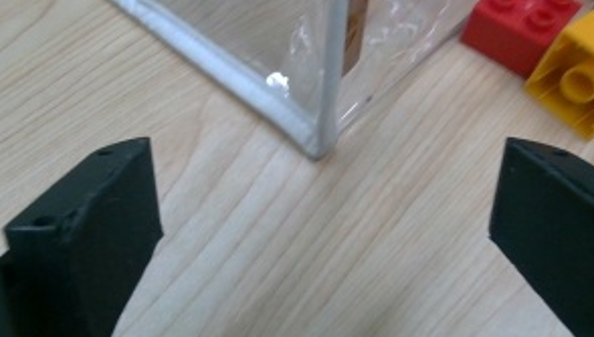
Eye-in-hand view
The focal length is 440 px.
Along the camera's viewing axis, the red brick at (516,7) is 17 cm out.
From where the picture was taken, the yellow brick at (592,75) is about 15 cm away.
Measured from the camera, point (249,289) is 13 cm away.
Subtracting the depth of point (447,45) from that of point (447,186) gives -3 cm.
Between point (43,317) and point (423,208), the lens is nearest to point (43,317).
